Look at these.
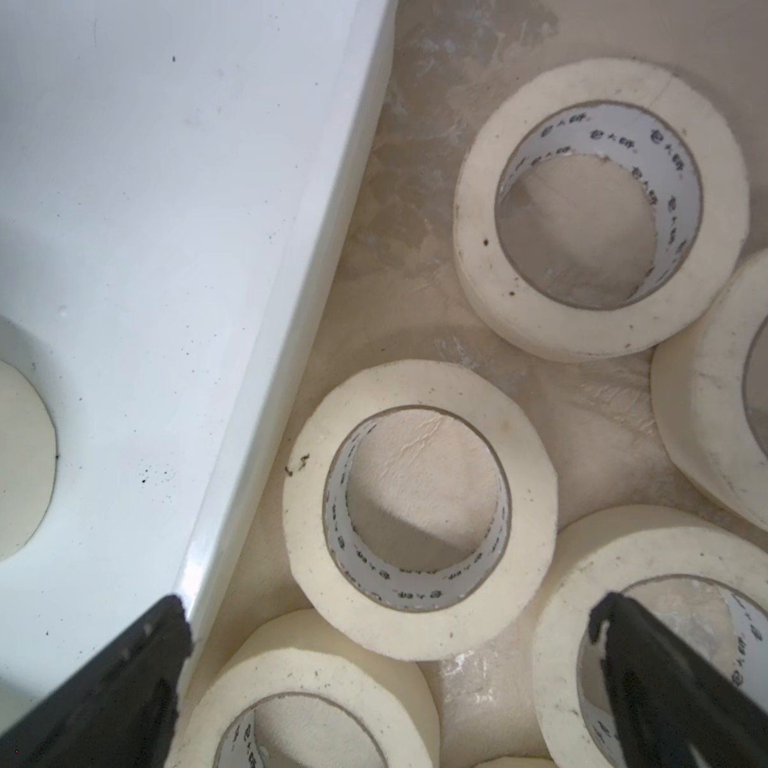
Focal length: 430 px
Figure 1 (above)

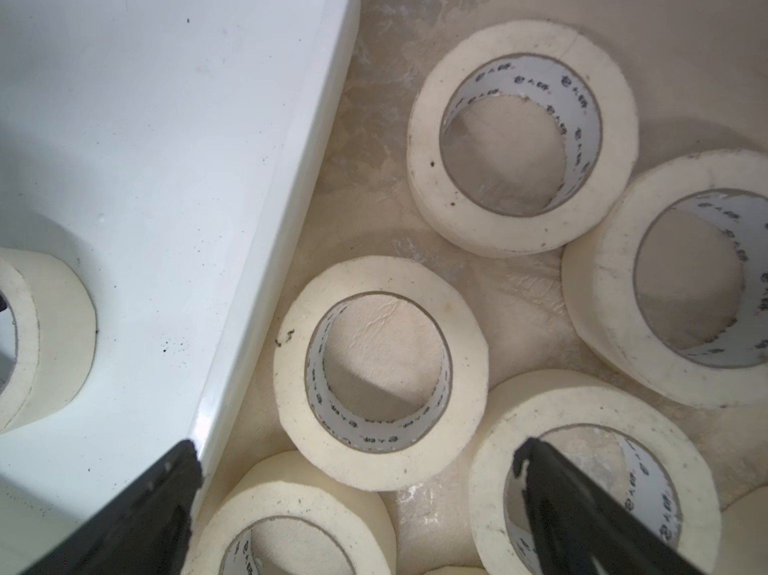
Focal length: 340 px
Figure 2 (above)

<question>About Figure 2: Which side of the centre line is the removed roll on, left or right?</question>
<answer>right</answer>
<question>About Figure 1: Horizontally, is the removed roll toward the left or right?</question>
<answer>right</answer>
